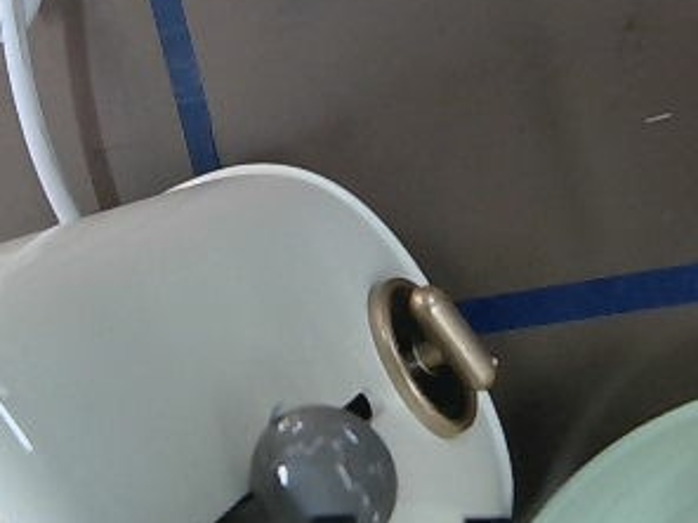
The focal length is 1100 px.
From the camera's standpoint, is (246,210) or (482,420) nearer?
(246,210)

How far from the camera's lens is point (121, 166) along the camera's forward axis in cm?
32.8

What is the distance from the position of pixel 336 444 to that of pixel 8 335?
0.053 m

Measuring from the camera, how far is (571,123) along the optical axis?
277 mm

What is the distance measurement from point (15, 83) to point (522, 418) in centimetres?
17.1

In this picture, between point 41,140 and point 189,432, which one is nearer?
point 189,432

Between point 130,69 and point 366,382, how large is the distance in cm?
13.9

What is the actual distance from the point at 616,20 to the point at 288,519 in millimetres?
157

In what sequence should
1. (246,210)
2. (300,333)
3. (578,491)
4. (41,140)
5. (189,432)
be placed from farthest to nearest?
(41,140) > (578,491) > (246,210) > (300,333) > (189,432)

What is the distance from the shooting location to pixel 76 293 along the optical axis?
0.184m

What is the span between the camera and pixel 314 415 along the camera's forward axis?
6.92 inches

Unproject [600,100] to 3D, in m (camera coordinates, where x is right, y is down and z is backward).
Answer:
(0.063, -0.040, -0.274)

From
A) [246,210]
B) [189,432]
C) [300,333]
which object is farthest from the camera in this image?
[246,210]

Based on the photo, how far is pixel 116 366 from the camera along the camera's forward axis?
177 millimetres

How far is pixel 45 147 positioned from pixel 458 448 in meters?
0.151

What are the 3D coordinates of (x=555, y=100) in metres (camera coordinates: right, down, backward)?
(0.052, -0.041, -0.278)

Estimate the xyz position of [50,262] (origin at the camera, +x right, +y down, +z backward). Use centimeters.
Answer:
(-5.2, 0.0, -19.0)

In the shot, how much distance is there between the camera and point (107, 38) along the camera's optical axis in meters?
0.321

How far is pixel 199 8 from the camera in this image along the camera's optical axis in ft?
1.010

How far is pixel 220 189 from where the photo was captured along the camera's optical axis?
25.8 centimetres

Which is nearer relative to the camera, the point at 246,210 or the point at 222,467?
the point at 222,467

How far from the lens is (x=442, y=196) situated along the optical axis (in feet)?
0.964

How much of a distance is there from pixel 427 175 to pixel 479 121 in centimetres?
2.0
